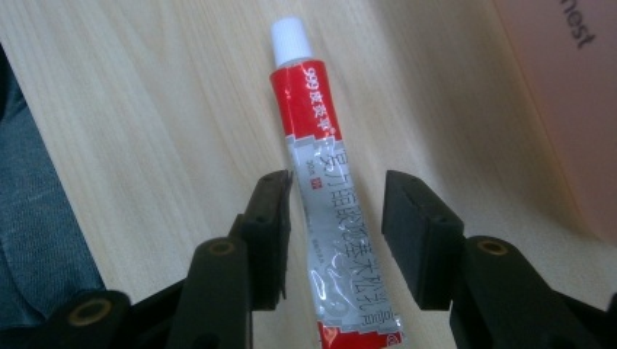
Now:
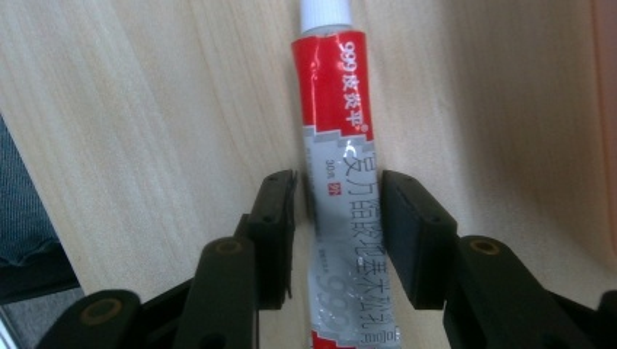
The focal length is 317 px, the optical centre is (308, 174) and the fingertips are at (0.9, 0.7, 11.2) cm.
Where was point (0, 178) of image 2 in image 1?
[44, 231]
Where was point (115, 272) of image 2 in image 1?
[142, 288]
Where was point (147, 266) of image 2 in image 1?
[168, 280]
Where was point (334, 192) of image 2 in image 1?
[316, 186]
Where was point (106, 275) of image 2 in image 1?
[134, 292]
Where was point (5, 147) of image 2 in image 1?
[53, 193]
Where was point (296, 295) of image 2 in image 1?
[292, 294]
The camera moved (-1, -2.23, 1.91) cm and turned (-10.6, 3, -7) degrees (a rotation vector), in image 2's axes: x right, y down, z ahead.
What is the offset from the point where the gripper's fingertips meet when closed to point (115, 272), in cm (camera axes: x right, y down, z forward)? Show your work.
In image 1: (142, 288)
Lens distortion: small
Corrected for the turn = (142, 288) rotated by (10.6, -3, 7) degrees = (119, 206)
Parallax in y = 206 - 272 = -66 px
Pixels from centre = 206 - 174 = 32 px
Depth = (focal length × move down - pixels from centre × move ahead) / parallax = (317 × (-2.23) - 32 × 1.91) / (-66) = (-706.91 - 61.12) / (-66) = -768.03 / (-66) = 11.6 cm
Right of the camera = (x - centre x) × depth / focal length = (115 - 308) × 11.6 / 317 = -7.1 cm
Down from the camera = (y - centre y) × depth / focal length = (272 - 174) × 11.6 / 317 = 3.6 cm
Offset = (right, down, depth) - fingertips = (-7.1, 3.6, 11.6) - (0.9, 0.7, 11.2) = (-8.0, 2.9, 0.4) cm
Between the fingers? no
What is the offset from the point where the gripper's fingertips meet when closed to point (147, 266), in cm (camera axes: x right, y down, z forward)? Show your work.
In image 1: (168, 280)
Lens distortion: small
Corrected for the turn = (168, 280) rotated by (10.6, -3, 7) degrees = (145, 202)
Parallax in y = 202 - 266 = -64 px
Pixels from centre = 202 - 174 = 28 px
Depth = (focal length × move down - pixels from centre × move ahead) / parallax = (317 × (-2.23) - 28 × 1.91) / (-64) = (-706.91 - 53.48) / (-64) = -760.39 / (-64) = 11.9 cm
Right of the camera = (x - centre x) × depth / focal length = (147 - 308) × 11.9 / 317 = -6.0 cm
Down from the camera = (y - centre y) × depth / focal length = (266 - 174) × 11.9 / 317 = 3.5 cm
Offset = (right, down, depth) - fingertips = (-6.0, 3.5, 11.9) - (0.9, 0.7, 11.2) = (-6.9, 2.8, 0.7) cm
Between the fingers? no
